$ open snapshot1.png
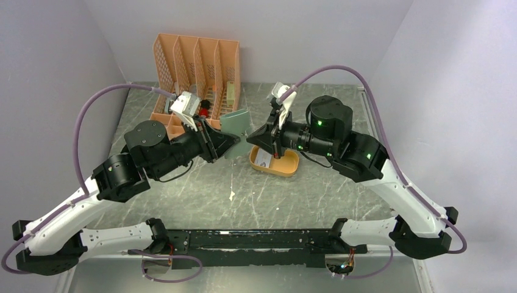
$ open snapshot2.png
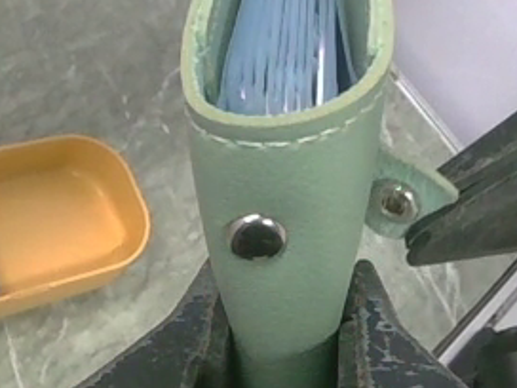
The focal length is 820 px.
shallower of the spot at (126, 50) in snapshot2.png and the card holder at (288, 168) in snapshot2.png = the card holder at (288, 168) in snapshot2.png
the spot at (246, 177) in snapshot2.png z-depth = 9 centimetres
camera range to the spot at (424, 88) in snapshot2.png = 88 centimetres
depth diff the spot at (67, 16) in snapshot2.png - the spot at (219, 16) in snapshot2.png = 58 centimetres
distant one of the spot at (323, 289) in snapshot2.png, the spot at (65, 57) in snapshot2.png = the spot at (65, 57) in snapshot2.png
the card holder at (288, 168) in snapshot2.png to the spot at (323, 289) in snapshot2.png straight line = 2 centimetres
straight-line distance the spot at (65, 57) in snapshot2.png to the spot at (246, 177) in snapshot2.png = 60 centimetres
